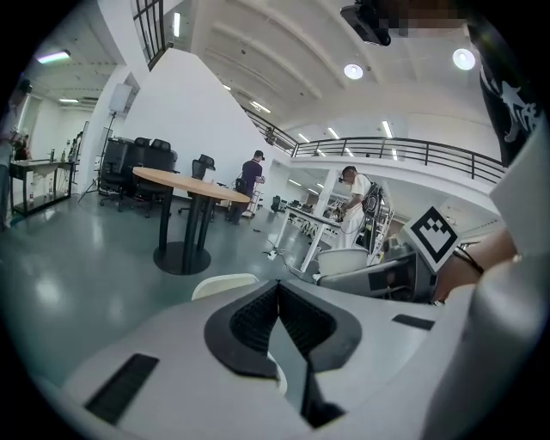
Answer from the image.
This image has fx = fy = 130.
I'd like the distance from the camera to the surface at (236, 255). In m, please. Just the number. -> 1.52
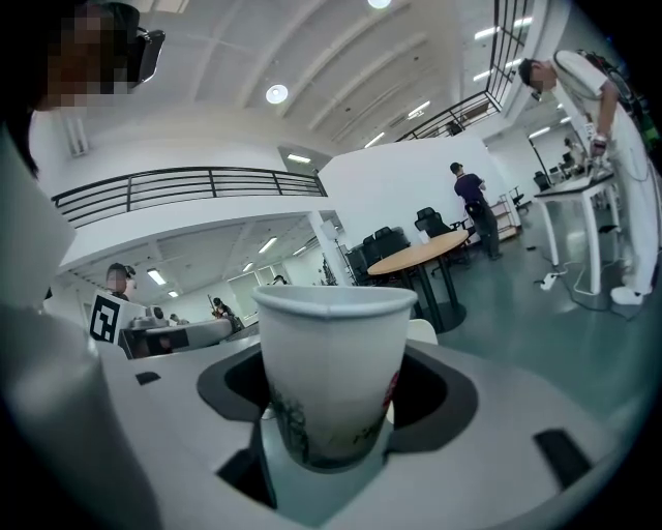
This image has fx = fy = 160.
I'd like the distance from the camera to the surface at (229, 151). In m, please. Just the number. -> 2.78
